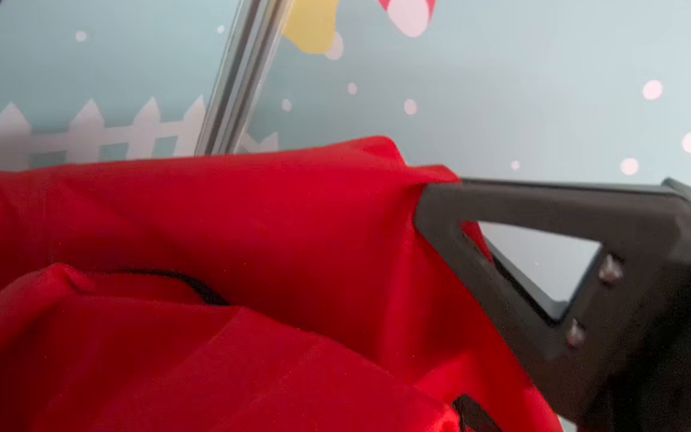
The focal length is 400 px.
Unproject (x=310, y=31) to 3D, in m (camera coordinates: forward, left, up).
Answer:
(0.492, 0.034, 0.195)

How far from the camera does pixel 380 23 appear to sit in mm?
441

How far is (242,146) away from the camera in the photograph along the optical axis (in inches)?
23.43

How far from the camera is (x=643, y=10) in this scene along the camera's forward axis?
303mm

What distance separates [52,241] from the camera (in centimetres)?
20.4

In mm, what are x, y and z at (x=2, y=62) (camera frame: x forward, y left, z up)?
(375, 252, 106)

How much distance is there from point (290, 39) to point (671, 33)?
39.2 cm

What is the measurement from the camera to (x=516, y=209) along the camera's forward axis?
0.11m

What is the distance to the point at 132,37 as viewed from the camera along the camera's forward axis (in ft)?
1.43

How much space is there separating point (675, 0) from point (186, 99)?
50.5 centimetres

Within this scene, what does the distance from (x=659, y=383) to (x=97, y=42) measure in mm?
472

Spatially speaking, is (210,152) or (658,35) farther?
(210,152)

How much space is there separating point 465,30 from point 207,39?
28.3 cm

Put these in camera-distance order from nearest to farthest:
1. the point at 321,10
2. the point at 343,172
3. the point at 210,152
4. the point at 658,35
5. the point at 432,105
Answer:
the point at 343,172
the point at 658,35
the point at 432,105
the point at 321,10
the point at 210,152

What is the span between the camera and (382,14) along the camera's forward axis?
43.8cm

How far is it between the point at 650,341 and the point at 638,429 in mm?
21

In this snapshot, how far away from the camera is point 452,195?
4.98 inches

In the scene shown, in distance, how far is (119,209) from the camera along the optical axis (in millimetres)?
182

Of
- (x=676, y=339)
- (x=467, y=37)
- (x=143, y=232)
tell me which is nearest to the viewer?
(x=676, y=339)

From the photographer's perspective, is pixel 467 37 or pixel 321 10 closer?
pixel 467 37

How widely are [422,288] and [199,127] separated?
48.8 cm

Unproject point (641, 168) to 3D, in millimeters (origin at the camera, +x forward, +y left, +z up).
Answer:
(328, -271, 42)

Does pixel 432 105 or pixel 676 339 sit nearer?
pixel 676 339
